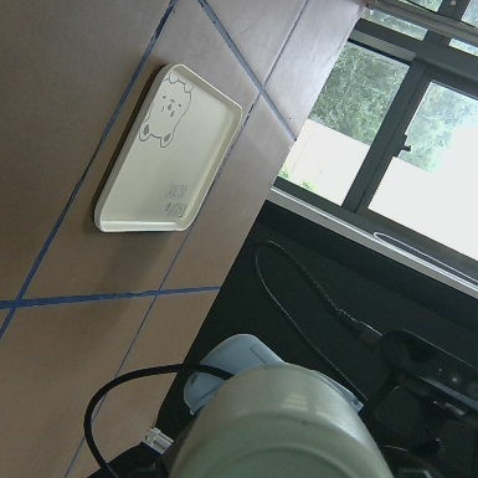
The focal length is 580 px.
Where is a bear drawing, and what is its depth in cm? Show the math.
Position in the image: (173, 97)
Endpoints: (154, 137), (182, 79)
Span in pixels = √((182 - 154)² + (137 - 79)²) = 64 px
Real span ≈ 8.1 cm
Depth = focal length × real span / span in pixels = 580 × 8.1 / 64 = 73.4 cm
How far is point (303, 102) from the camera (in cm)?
130.6
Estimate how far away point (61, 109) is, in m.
0.534
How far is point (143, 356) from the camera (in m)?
1.071
